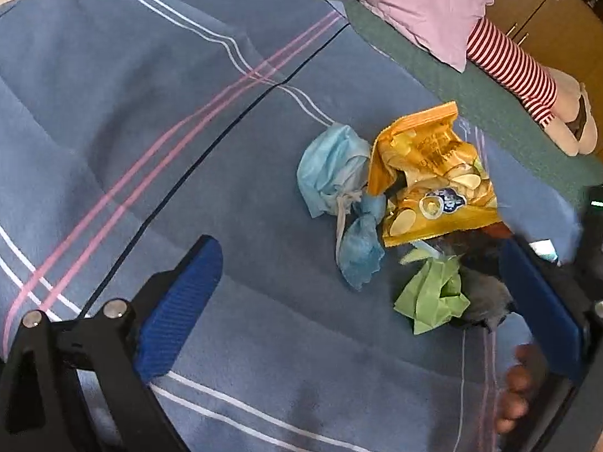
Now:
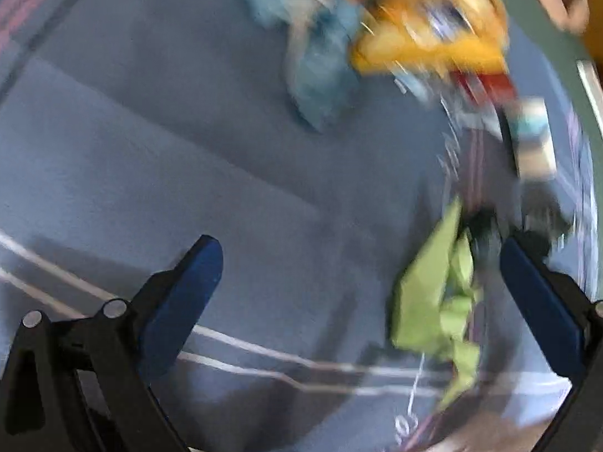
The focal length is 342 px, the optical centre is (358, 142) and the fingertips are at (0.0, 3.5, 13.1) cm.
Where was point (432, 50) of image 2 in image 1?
[440, 221]
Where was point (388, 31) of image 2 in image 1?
[405, 212]
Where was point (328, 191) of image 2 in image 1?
[368, 331]
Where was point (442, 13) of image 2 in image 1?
[443, 193]
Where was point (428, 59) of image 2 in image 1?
[437, 228]
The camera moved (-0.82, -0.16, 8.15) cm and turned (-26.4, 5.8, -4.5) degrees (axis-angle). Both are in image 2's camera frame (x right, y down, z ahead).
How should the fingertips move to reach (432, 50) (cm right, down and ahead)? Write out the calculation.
Same point in image 1: (440, 221)
Lens distortion: small
Corrected for the turn = (440, 221) rotated by (26.4, -5.8, 4.5) degrees = (403, 65)
Disparity in x = 403 - 432 = -29 px
Pixels from centre = 403 - 358 = 45 px
Depth = (focal length × move right - pixels from centre × move ahead) / disparity = (342 × (-0.82) - 45 × 8.15) / (-29) = (-280.44 - 366.75) / (-29) = -647.19 / (-29) = 22.3 cm
Right of the camera ≈ 5.1 cm
Down from the camera ≈ -6.3 cm
From the fingertips = (right, down, depth) - fingertips = (5.1, -6.3, 22.3) - (0.0, 3.5, 13.1) = (5.1, -9.8, 9.2) cm
Between the fingers? no
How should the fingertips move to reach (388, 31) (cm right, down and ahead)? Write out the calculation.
Same point in image 1: (405, 212)
Lens distortion: too large to triangulate
Depth by eye ≈ 21.4 cm
Right of the camera ≈ 1.9 cm
Down from the camera ≈ -7.3 cm
From the fingertips = (right, down, depth) - fingertips = (1.9, -7.3, 21.4) - (0.0, 3.5, 13.1) = (1.9, -10.8, 8.3) cm
Between the fingers? no
